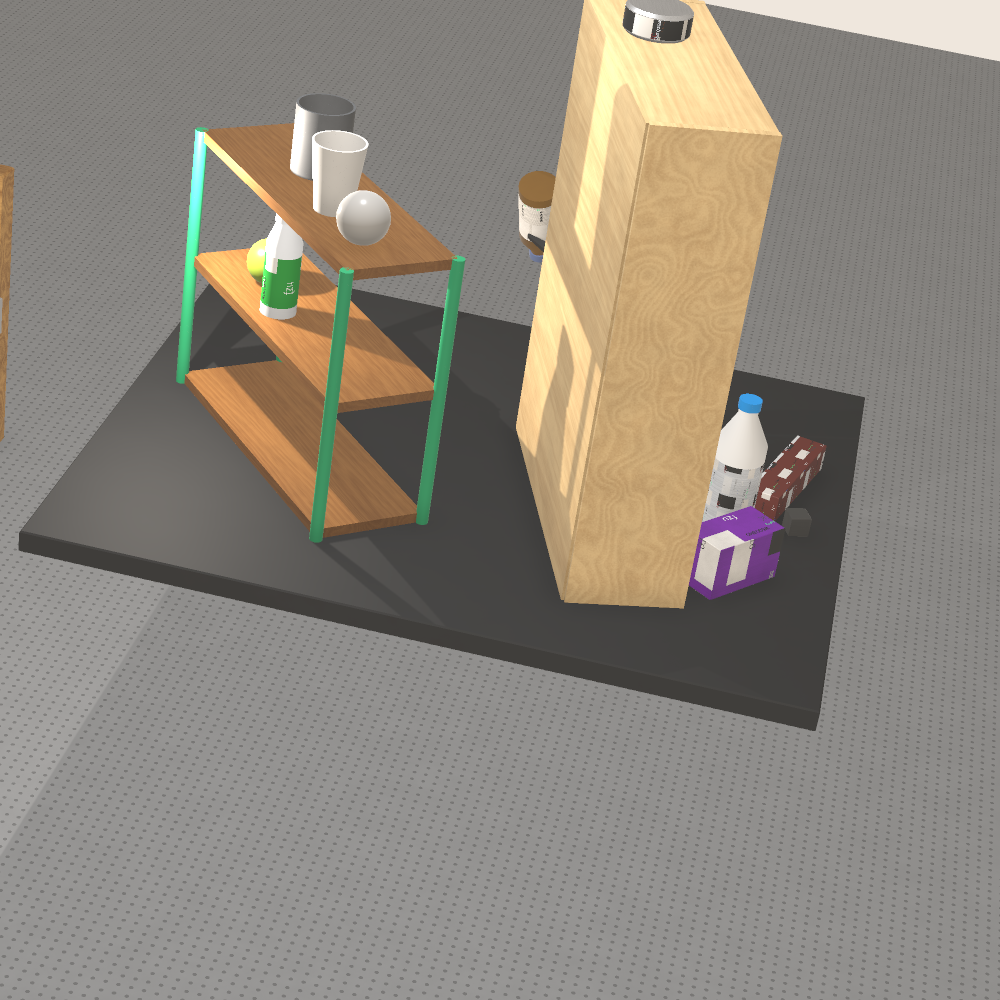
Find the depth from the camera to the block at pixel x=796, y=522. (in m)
3.21 meters
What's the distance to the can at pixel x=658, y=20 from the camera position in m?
2.91 meters
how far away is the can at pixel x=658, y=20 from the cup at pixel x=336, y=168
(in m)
0.43 meters
